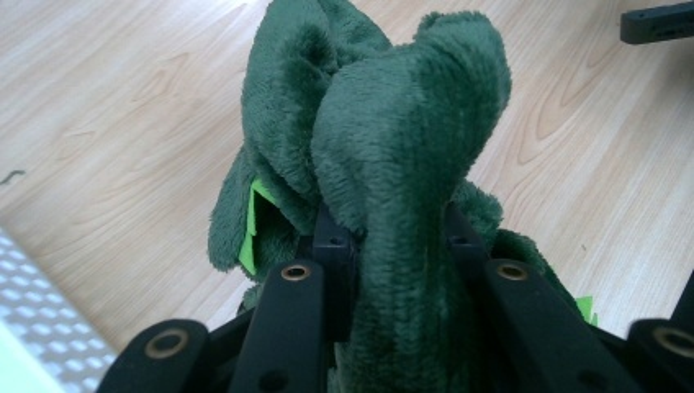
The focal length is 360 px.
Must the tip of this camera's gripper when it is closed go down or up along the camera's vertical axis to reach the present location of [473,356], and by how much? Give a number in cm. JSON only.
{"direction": "down", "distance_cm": 2.3}

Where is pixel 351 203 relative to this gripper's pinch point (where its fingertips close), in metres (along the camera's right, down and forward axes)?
(-0.009, -0.006, -0.038)

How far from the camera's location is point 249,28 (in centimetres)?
30.8

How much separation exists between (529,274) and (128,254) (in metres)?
0.259

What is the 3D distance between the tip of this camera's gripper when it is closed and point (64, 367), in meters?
0.175

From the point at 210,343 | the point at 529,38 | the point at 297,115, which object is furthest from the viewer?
the point at 529,38

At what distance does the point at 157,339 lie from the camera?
0.194 feet

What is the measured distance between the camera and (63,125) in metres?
0.278

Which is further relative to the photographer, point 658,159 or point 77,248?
point 658,159

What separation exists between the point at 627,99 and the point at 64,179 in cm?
44.5

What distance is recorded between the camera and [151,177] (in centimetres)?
26.4

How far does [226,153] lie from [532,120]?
0.789ft

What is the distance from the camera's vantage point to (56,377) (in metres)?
0.161

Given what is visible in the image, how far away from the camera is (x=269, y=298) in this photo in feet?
0.212

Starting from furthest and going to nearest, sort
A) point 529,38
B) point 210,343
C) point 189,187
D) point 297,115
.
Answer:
point 529,38
point 189,187
point 297,115
point 210,343

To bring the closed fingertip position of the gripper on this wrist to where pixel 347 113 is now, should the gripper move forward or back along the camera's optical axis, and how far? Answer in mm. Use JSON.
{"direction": "back", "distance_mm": 40}

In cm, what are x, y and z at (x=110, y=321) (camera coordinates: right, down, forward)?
(-15.5, 8.2, 23.1)

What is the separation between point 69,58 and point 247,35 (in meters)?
0.151

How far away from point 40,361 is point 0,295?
0.051m

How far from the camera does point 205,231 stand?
0.250 m

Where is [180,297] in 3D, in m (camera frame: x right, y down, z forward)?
(-0.111, 0.067, 0.236)

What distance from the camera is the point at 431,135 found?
68mm

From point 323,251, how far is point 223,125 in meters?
0.234

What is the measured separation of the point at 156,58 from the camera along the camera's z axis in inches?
11.76

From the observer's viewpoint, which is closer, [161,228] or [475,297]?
[475,297]

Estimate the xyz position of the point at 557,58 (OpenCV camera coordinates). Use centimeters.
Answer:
(17.9, -11.8, 30.0)
